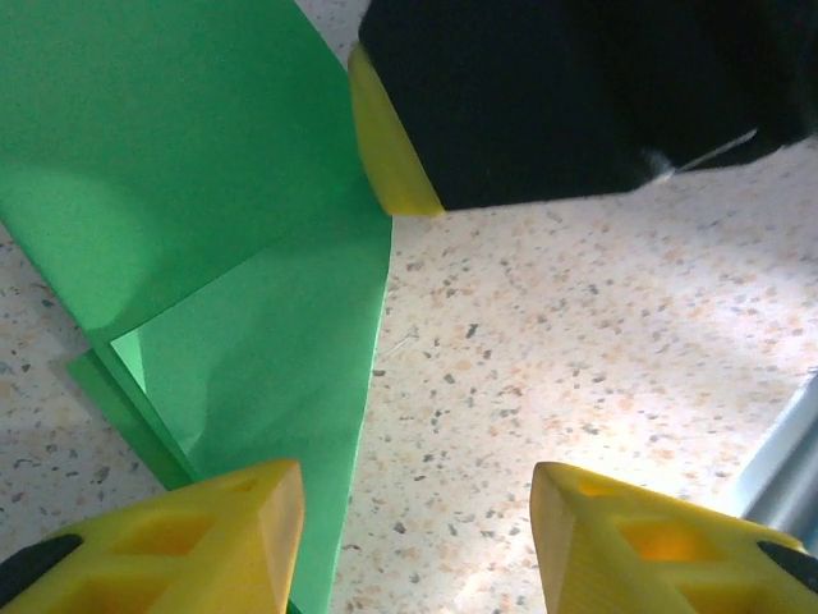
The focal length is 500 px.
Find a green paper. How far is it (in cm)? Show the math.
Position in the image: (180, 152)
Edges: (67, 306), (380, 306)
Span in pixels = 380 - 67 = 313 px
Physical span ≈ 8.8 cm
Distance = focal length · physical span / span in pixels = 500 · 8.8 / 313 = 14.1 cm
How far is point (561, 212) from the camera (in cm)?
18.3
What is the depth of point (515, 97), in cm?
7.5
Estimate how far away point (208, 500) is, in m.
0.075
